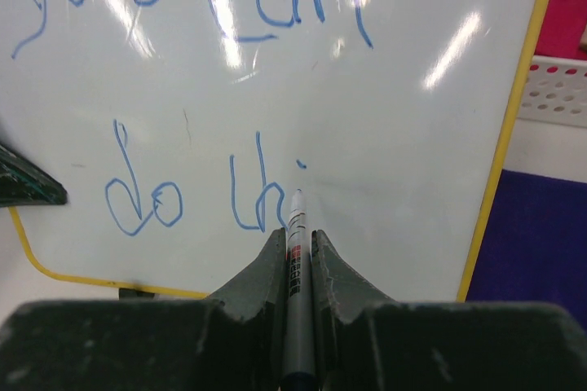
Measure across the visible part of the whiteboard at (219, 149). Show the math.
Actual size ~ 33.3 cm
Edge pixels: (17, 149), (503, 149)
Size in the image = 503 - 17 = 486 px
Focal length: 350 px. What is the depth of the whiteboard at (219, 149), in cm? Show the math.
Distance = focal length * actual size / size in the image = 350 * 33.3 / 486 = 24.0 cm
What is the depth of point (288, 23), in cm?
19.6
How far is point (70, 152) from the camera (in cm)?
25.3
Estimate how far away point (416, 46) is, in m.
0.192
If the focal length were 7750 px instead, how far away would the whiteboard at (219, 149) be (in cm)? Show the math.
Distance = focal length * actual size / size in the image = 7750 * 33.3 / 486 = 531.0 cm
